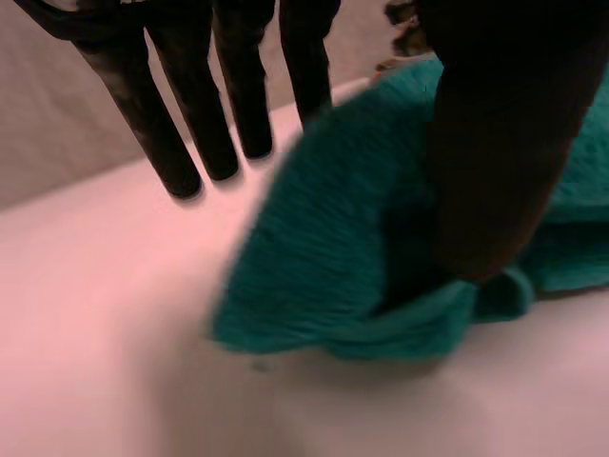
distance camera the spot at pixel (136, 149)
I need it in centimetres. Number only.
61.9

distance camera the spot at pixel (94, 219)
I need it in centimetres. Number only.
38.3

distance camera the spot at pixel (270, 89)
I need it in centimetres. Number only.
75.5

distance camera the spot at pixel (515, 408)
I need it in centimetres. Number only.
18.3

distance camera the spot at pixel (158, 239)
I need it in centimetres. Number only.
31.5

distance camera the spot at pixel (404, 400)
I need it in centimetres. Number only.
18.8

